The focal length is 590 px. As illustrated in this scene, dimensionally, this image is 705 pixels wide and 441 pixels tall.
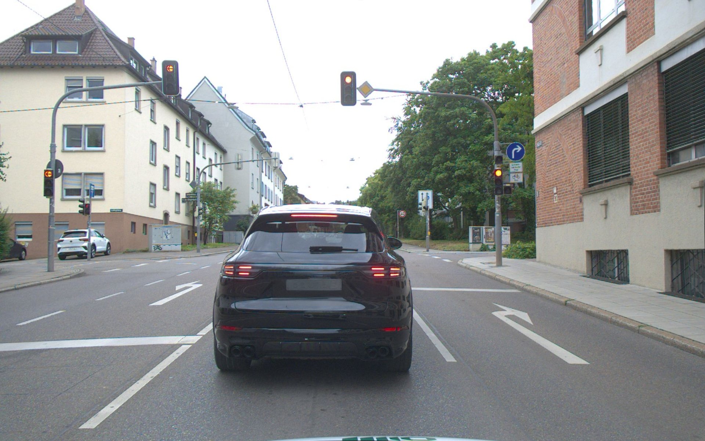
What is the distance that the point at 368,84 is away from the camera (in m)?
19.4

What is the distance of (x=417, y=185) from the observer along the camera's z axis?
143ft

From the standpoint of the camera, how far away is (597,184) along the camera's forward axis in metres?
15.9

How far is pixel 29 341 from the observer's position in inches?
315

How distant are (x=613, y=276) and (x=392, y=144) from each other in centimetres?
4746

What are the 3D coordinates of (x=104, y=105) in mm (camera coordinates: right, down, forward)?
(-15888, -6666, 37159)

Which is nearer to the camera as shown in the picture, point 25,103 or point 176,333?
point 176,333

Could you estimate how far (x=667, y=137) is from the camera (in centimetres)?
1220

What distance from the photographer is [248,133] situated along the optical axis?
6852 centimetres

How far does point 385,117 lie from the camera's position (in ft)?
184

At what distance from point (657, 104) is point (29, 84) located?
36835mm

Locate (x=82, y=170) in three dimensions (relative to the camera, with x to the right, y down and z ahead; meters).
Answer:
(-17.11, -2.75, 36.81)

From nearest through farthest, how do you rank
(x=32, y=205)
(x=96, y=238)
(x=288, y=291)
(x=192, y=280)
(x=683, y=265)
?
(x=288, y=291)
(x=683, y=265)
(x=192, y=280)
(x=96, y=238)
(x=32, y=205)

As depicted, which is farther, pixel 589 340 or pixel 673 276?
pixel 673 276

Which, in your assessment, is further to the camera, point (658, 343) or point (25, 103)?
point (25, 103)

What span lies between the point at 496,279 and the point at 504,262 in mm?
3715

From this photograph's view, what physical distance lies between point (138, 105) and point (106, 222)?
823 centimetres

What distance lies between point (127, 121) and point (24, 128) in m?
6.28

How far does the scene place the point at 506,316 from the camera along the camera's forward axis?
9.86 metres

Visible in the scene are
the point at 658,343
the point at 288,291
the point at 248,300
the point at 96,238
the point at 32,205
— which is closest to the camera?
the point at 288,291

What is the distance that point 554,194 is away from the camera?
18.4 metres

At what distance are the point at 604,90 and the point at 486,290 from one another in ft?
18.7

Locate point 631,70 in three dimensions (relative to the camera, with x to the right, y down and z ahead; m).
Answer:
(6.14, -3.14, 13.33)
